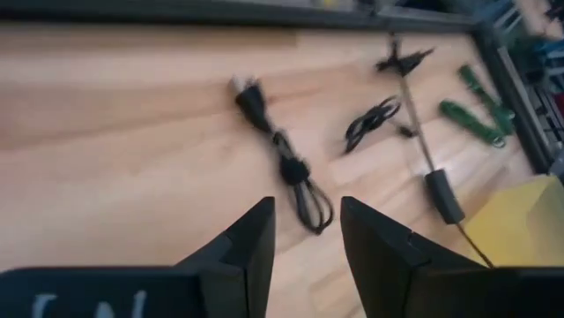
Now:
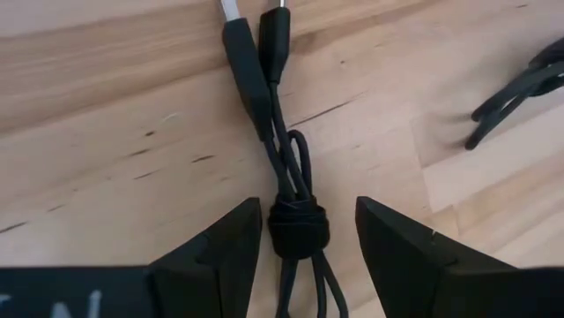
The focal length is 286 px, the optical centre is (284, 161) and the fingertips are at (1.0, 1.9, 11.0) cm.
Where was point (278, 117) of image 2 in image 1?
[270, 127]
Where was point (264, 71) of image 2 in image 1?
[258, 108]
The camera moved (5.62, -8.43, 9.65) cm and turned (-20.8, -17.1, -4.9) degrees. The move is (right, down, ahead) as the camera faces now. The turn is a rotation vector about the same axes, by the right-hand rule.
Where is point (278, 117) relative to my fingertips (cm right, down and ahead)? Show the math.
In image 1: (270, 127)
Lens distortion: small
Without the rotation = (270, 127) rotated by (20.8, 17.1, 4.9) degrees = (370, 10)
Shift in y = 10 - 117 = -107 px
Pixels from centre = 10 - 161 = -151 px
Depth = (focal length × move down - pixels from centre × move ahead) / shift = (286 × (-8.43) - (-151) × 9.65) / (-107) = (-2410.98 - (-1457.15)) / (-107) = -953.83 / (-107) = 8.9 cm
Right of the camera = (x - centre x) × depth / focal length = (278 - 284) × 8.9 / 286 = -0.2 cm
Down from the camera = (y - centre y) × depth / focal length = (117 - 161) × 8.9 / 286 = -1.4 cm
Offset = (right, down, depth) - fingertips = (-0.2, -1.4, 8.9) - (1.0, 1.9, 11.0) = (-1.2, -3.3, -2.1) cm
Between the fingers? no
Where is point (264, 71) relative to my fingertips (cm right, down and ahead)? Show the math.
In image 1: (258, 108)
Lens distortion: small
Without the rotation = (258, 108) rotated by (20.8, 17.1, 4.9) degrees = (359, -15)
Shift in x = 359 - 264 = 95 px
Pixels from centre = 359 - 284 = 75 px
Depth = (focal length × move right - pixels from centre × move ahead) / shift = (286 × 5.62 - 75 × 9.65) / 95 = (1607.32 - 723.75) / 95 = 883.57 / 95 = 9.3 cm
Right of the camera = (x - centre x) × depth / focal length = (264 - 284) × 9.3 / 286 = -0.7 cm
Down from the camera = (y - centre y) × depth / focal length = (71 - 161) × 9.3 / 286 = -2.9 cm
Offset = (right, down, depth) - fingertips = (-0.7, -2.9, 9.3) - (1.0, 1.9, 11.0) = (-1.7, -4.8, -1.7) cm
Between the fingers? no
